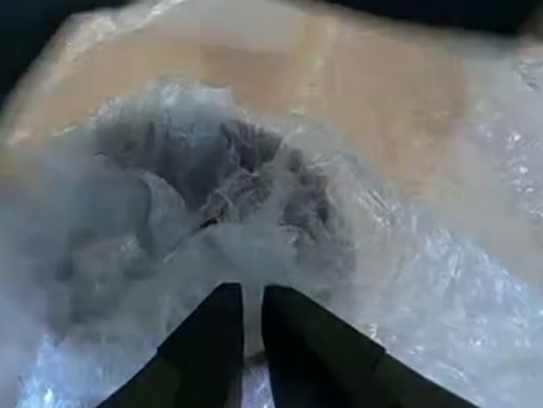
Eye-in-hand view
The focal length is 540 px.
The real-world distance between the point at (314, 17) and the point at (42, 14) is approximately 12 in.
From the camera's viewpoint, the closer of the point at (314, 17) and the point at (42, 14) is the point at (42, 14).
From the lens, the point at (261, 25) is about 13 in away.
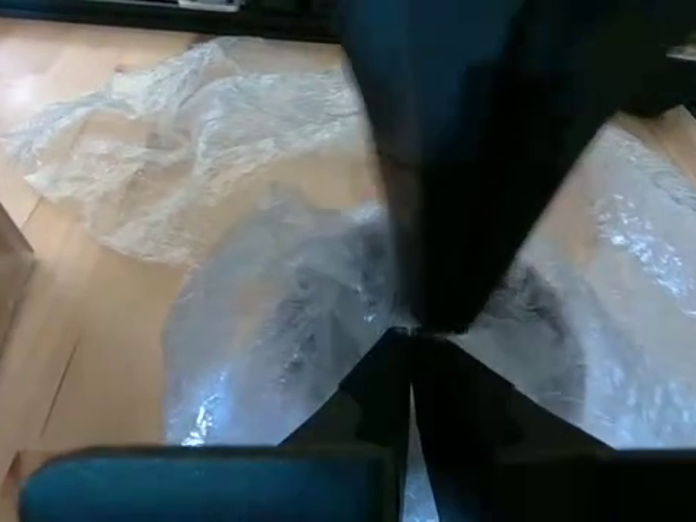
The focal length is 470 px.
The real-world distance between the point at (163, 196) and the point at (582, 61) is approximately 9 in.
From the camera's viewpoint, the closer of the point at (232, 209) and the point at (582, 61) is the point at (582, 61).
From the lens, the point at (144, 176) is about 11 in away.
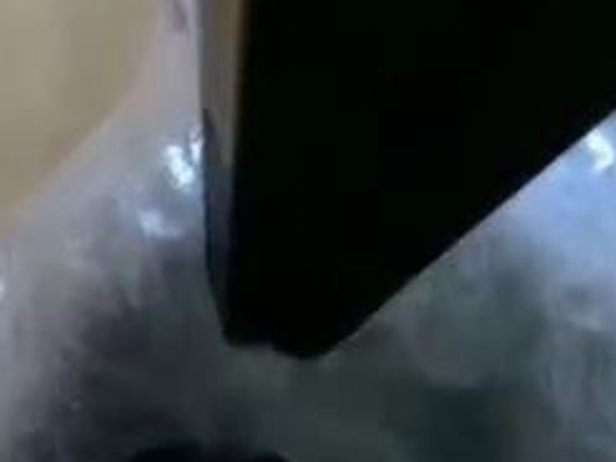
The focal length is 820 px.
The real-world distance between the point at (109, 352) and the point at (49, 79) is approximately 3 in.
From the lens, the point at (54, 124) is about 6 in away.
